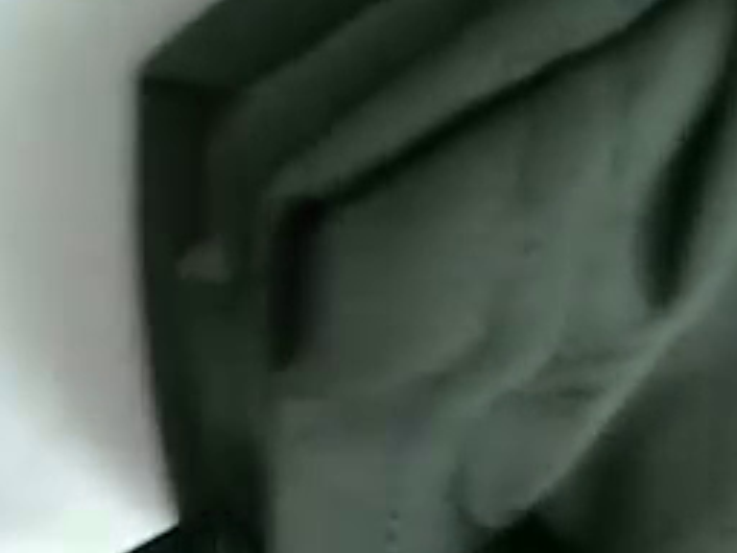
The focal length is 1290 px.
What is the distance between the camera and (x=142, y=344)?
0.349 feet

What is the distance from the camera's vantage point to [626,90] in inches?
3.86

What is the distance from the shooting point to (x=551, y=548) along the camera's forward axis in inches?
4.66

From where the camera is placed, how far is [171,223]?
10.2 cm

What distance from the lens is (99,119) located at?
0.10 m

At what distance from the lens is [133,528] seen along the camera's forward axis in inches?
4.48
